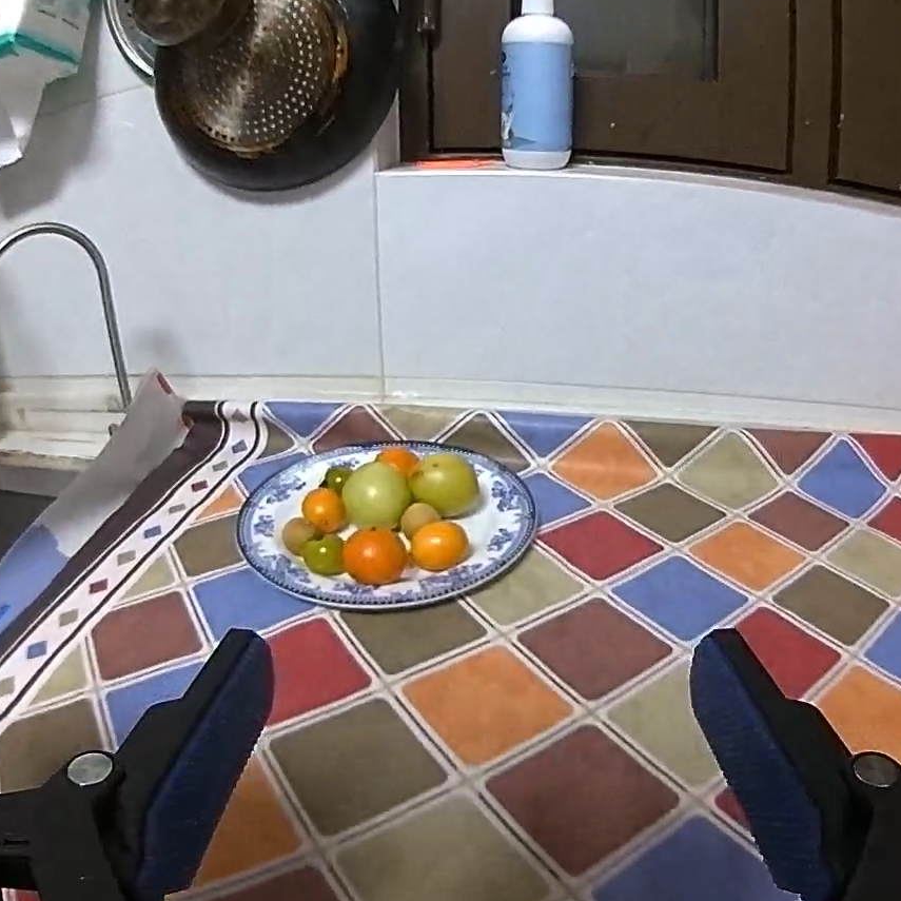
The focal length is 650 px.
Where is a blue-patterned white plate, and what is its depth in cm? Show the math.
Location: (500, 527)
Edges: (237, 535), (536, 517)
Apparent size = √((536 - 237)² + (535 - 517)²) = 300 px
Actual size ≈ 21.4 cm
Distance = focal length × actual size / apparent size = 650 × 21.4 / 300 = 46.4 cm
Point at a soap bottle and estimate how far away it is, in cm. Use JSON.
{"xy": [534, 41], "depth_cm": 43.8}
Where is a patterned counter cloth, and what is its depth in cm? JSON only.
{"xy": [482, 869], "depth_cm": 23.3}
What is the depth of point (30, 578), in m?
0.40
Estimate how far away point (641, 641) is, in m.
0.36
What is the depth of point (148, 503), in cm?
49.5
